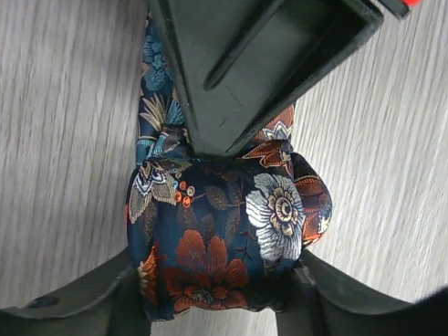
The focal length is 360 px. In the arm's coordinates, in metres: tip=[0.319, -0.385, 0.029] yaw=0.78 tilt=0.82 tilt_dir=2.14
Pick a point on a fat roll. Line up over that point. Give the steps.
Fat roll: at (221, 234)
Spot straight below the gripper: (218, 234)
Error right in the picture ≈ -0.009 m
Error up in the picture ≈ 0.008 m
Picture right, in the arm's axes = (cos(yaw), sin(yaw)) = (cos(0.78), sin(0.78)) = (0.711, 0.703)
Picture up, in the arm's axes = (-sin(yaw), cos(yaw)) = (-0.703, 0.711)
Move = error right × picture right + error up × picture up = -0.009 × (0.711, 0.703) + 0.008 × (-0.703, 0.711) = (-0.012, -0.001) m
Target = tip + move = (0.319, -0.385) + (-0.012, -0.001) = (0.307, -0.386) m
Length of the move = √((-0.012)² + (-0.001)²) = 0.012 m
Lined up to begin with (within 0.02 m)? 0.012 < 0.02, so yes
